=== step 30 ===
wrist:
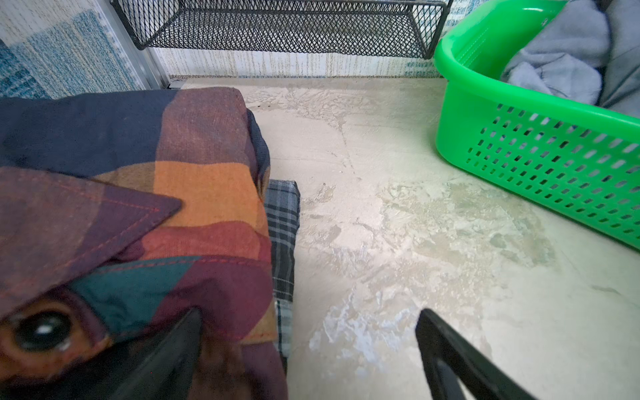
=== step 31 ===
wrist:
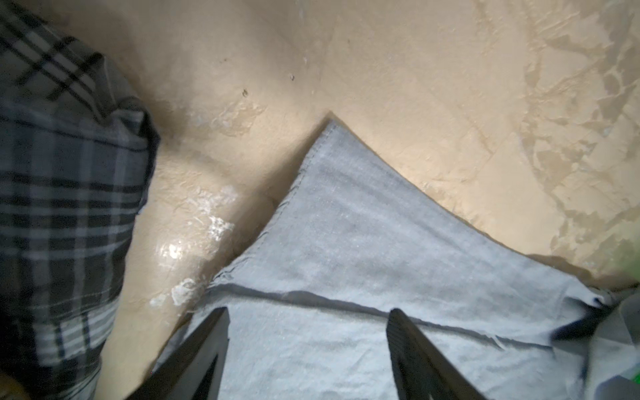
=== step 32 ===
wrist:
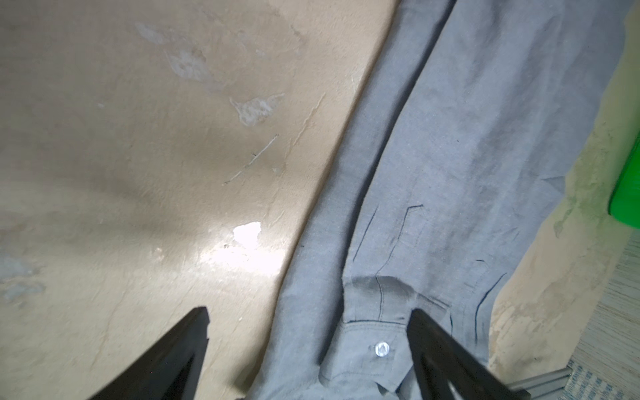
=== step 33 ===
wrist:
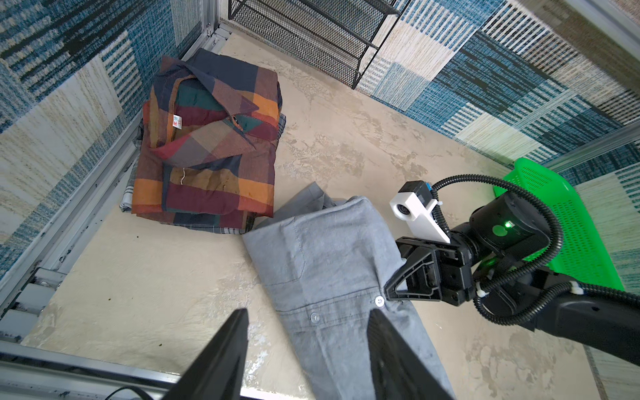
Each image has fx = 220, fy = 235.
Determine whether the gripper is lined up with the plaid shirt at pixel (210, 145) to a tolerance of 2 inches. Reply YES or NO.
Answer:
NO
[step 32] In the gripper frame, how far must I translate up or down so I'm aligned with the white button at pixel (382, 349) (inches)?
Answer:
Around 4.0 inches down, I think.
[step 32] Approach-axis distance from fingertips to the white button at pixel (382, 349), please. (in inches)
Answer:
1.9 inches along the approach axis.
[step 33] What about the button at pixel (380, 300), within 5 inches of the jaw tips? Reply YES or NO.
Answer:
NO
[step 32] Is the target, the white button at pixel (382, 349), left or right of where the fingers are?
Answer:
Should be right.
